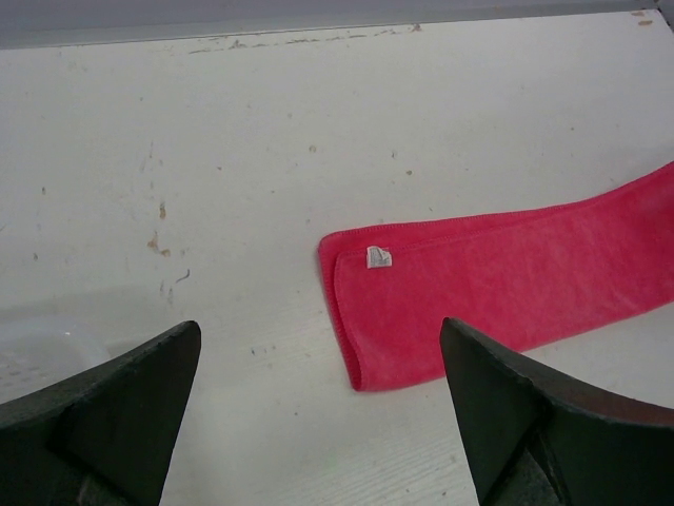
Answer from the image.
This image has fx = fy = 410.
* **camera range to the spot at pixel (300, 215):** 406 mm
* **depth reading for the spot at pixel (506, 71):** 536 mm
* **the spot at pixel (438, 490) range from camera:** 347 mm
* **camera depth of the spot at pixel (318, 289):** 385 mm
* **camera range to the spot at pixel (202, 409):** 331 mm
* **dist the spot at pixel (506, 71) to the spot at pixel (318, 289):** 393 mm
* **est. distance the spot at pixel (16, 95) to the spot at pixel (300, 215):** 292 mm
